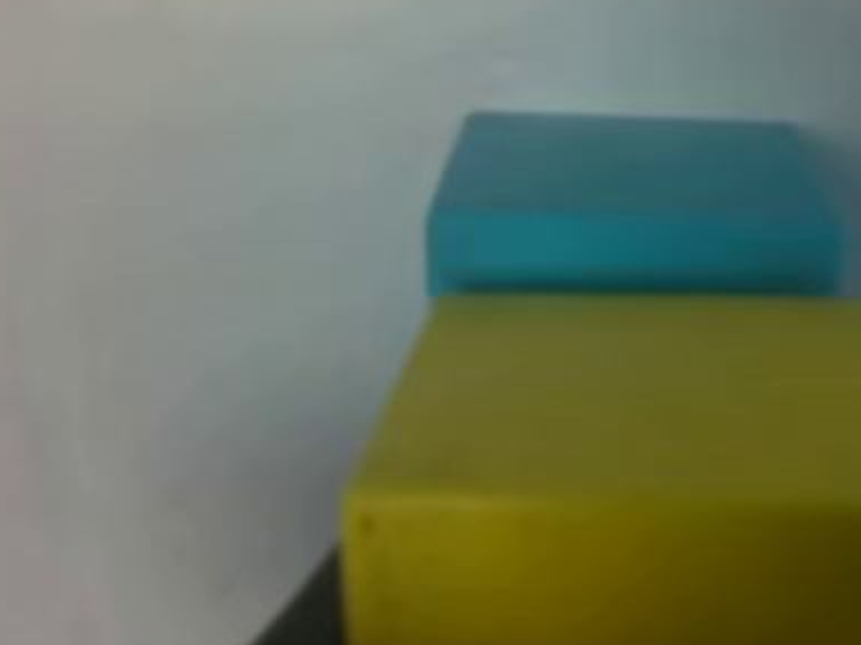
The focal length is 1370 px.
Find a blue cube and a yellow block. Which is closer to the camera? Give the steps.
Blue cube: at (554, 203), depth: about 14.0 cm
Yellow block: at (655, 529), depth: about 10.1 cm
Depths: 10.1 < 14.0
Closer: yellow block
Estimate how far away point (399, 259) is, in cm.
17.3
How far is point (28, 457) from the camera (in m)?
0.179
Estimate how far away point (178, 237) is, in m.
0.171
